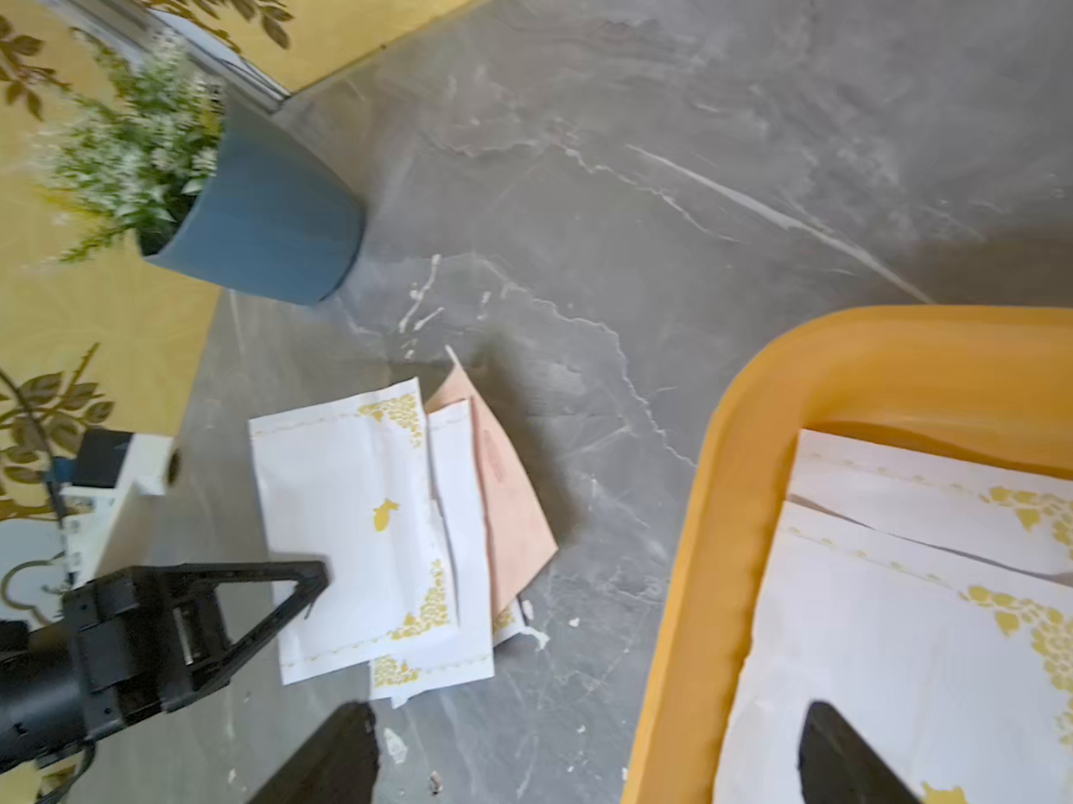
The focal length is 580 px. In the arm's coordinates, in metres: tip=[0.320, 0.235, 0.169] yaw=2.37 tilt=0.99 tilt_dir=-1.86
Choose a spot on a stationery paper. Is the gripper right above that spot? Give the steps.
Stationery paper: at (342, 469)
Going straight down, the gripper lands at: (810, 689)
Offset right in the picture ≈ -0.241 m
Offset up in the picture ≈ 0.100 m
Picture right, in the arm's axes = (cos(yaw), sin(yaw)) = (cos(2.37), sin(2.37)) = (-0.717, 0.697)
Picture up, in the arm's axes = (-sin(yaw), cos(yaw)) = (-0.697, -0.717)
Move = offset right × picture right + offset up × picture up = -0.241 × (-0.717, 0.697) + 0.100 × (-0.697, -0.717) = (0.103, -0.240) m
Goal = tip + move = (0.320, 0.235) + (0.103, -0.240) = (0.423, -0.005) m
Length of the move = √(0.103² + (-0.240)²) = 0.261 m
Lined up (within 0.02 m)? 0.261 ≥ 0.02, so no
